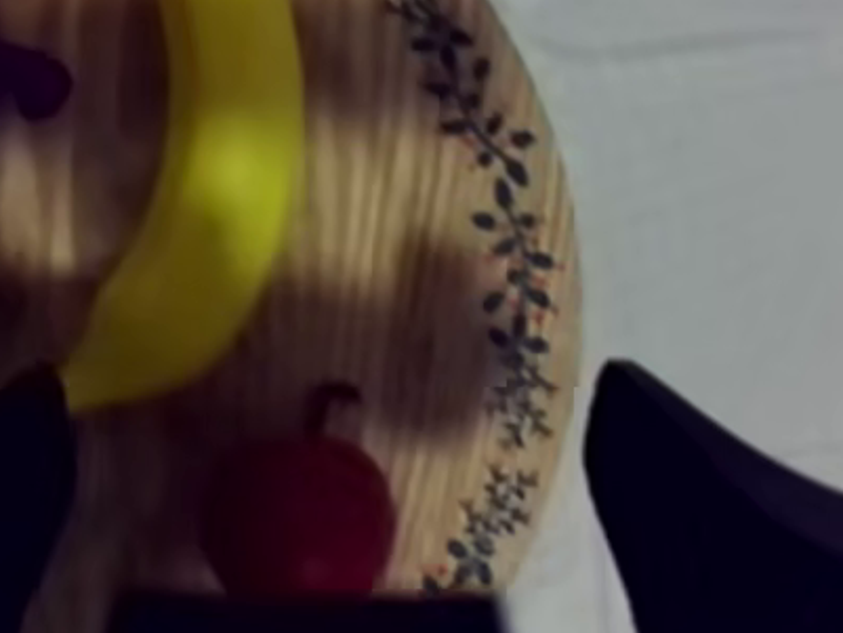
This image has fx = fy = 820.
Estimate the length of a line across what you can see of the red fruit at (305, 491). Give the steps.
Physical size: about 4.1 cm
Edge pixels: (211, 491), (387, 491)
Apparent size = 387 - 211 = 176 px
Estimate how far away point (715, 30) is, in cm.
26.9
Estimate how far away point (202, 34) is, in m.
0.171
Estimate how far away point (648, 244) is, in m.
0.257
